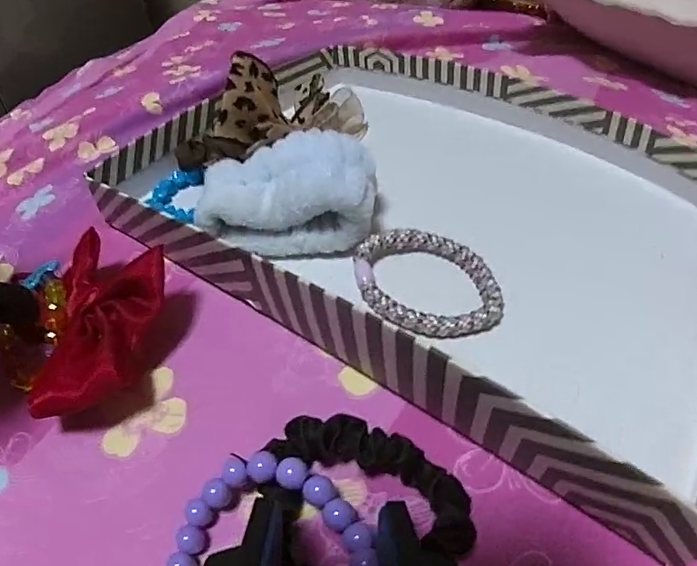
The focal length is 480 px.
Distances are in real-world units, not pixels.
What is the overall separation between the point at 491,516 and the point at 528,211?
0.157m

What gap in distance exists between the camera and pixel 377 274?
0.203 m

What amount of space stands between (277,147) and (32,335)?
150 millimetres

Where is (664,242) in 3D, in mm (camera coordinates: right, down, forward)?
(166, -31, 213)

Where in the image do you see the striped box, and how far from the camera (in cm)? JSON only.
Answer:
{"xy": [423, 358], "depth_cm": 13.1}

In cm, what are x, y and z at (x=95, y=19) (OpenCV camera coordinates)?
(-69.6, -82.1, 109.9)

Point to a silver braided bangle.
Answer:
(431,288)

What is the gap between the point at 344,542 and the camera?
0.399 feet

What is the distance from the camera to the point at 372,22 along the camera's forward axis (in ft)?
1.854

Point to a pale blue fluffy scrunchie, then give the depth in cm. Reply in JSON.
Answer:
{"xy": [284, 195], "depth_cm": 20.0}

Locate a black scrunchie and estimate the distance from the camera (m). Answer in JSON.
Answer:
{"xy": [385, 451], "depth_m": 0.134}

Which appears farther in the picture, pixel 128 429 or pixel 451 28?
pixel 451 28

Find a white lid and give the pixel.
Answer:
[695, 39]

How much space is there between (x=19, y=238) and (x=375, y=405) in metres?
0.277

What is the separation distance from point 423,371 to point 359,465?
0.034m

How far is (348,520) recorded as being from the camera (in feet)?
0.401

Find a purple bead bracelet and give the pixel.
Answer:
[221,490]

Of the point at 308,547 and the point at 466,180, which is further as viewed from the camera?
the point at 466,180

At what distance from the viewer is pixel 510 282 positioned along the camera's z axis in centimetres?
19.5

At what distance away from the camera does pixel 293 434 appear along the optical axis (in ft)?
0.464

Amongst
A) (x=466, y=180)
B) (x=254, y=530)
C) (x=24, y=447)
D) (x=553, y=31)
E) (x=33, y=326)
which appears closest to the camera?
(x=254, y=530)

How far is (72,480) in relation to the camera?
14.4 cm

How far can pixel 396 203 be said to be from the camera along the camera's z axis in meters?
0.241
